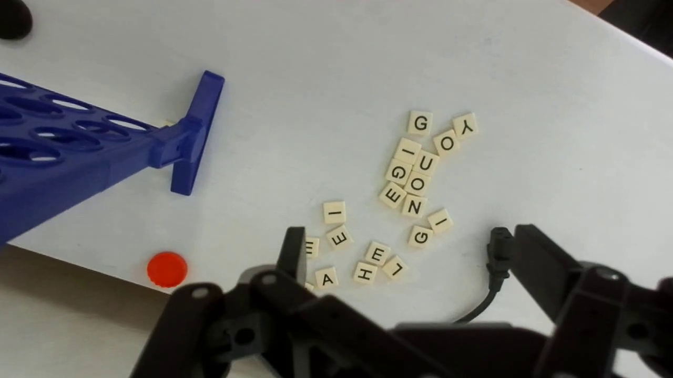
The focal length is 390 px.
> Please work out how wide the red disc at 167,270 is. Roughly is fine.
approximately 35 millimetres
> So how far is the white table at 578,105 from the tile at 327,279? Roughly is fine.
approximately 262 millimetres
> Could you estimate how far the tile at 327,279 is from the camera? Roughly is fine.
approximately 350 millimetres
